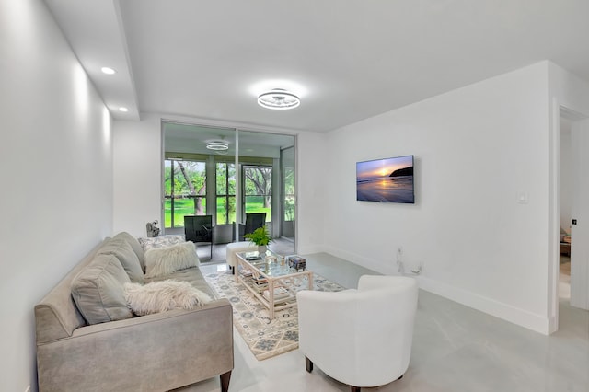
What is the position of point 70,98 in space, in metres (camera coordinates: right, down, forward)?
(-1.71, -0.75, 2.06)

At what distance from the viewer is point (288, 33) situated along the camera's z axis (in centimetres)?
212

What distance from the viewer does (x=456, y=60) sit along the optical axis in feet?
8.36

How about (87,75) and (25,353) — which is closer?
(25,353)

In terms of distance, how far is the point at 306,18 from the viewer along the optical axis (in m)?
1.94

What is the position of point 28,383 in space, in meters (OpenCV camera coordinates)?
(-1.39, 0.98, 1.41)

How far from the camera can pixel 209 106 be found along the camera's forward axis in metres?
3.98

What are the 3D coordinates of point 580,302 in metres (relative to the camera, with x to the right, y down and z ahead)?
(3.26, 1.21, 3.07)

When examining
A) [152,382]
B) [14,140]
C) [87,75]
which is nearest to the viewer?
[14,140]

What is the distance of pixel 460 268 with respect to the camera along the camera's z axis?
325 cm

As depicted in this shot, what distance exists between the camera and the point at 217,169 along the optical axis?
5.05m

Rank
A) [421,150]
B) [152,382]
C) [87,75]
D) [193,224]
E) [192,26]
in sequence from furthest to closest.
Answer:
[193,224]
[421,150]
[87,75]
[192,26]
[152,382]

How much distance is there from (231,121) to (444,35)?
358 centimetres

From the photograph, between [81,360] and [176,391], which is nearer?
[81,360]

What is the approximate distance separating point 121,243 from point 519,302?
4.04 metres

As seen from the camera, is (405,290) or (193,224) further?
(193,224)

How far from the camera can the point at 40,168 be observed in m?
1.58

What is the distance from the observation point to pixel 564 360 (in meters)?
2.14

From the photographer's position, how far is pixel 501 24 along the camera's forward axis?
6.52ft

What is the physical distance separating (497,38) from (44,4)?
3.13m

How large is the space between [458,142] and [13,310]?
13.3 feet

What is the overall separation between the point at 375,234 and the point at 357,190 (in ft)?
2.70

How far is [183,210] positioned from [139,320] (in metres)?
3.39
